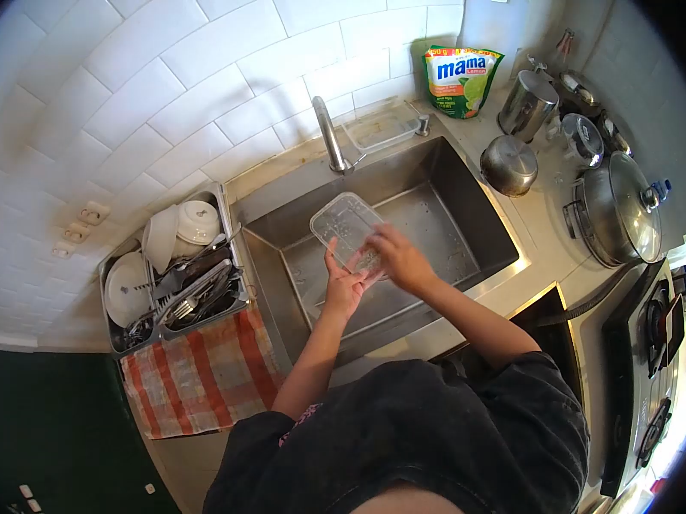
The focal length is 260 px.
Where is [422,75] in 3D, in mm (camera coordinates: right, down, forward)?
(210, -460, 533)

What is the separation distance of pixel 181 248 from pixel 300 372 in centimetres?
38.6

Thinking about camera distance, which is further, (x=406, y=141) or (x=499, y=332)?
(x=406, y=141)

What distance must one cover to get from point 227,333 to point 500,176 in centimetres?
71.7

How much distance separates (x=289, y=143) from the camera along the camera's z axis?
23.52 inches

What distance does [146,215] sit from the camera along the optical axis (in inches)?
21.77

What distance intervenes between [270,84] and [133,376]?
85.3 centimetres

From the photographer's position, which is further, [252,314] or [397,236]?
[252,314]

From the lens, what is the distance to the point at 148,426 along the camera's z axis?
50.2cm

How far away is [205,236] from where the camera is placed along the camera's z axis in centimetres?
53.9

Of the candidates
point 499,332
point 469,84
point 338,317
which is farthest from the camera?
point 469,84

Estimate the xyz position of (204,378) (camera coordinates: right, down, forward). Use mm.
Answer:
(-324, 291, 516)

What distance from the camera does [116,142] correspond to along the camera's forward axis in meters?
0.332

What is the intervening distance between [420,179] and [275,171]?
449 millimetres

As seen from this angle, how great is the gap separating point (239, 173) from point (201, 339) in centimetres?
42.6

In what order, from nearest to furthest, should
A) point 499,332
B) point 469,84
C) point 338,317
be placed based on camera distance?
point 499,332 → point 338,317 → point 469,84

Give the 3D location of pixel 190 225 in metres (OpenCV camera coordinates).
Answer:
(-0.333, -0.071, 0.506)

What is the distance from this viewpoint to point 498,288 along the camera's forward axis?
0.506 m

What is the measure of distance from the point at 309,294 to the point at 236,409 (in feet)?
1.235

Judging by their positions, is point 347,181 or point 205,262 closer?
point 205,262

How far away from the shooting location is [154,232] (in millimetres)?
461

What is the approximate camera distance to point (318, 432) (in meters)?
0.229

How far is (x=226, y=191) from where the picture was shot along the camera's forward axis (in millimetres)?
619
